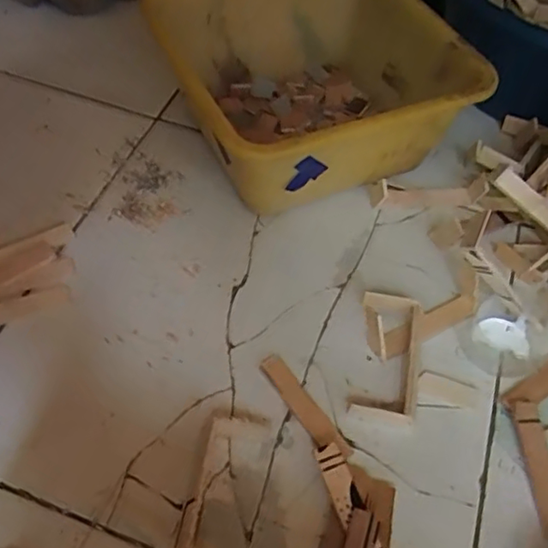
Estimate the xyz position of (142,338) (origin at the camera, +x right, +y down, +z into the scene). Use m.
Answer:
(-0.109, 0.053, 0.509)

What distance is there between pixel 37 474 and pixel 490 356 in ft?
1.197

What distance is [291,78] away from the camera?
0.697 meters

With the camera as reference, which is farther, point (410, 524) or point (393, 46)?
point (393, 46)

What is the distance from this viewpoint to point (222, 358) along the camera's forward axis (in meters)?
0.504

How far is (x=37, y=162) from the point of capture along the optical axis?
627mm

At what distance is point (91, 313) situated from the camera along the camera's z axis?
0.518 metres

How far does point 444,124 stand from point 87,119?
38.2cm

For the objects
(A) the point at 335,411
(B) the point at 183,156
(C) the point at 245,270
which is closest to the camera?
(A) the point at 335,411

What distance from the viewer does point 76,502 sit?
1.415 ft

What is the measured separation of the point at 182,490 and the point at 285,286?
0.197 meters

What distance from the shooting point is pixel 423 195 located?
0.605m

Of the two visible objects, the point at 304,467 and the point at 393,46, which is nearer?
the point at 304,467

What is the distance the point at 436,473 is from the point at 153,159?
1.308ft

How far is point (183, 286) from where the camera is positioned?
54.2 cm

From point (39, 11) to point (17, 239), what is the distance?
391 mm

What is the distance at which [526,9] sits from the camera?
708mm

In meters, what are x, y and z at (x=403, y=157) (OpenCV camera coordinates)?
(0.121, -0.109, 0.569)

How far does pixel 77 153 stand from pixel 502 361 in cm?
45.8

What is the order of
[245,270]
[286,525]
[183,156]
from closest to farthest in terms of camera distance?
[286,525], [245,270], [183,156]

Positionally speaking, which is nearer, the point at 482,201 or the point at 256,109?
the point at 482,201

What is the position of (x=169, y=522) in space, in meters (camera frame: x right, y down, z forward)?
(-0.072, 0.170, 0.423)

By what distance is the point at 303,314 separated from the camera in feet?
1.751
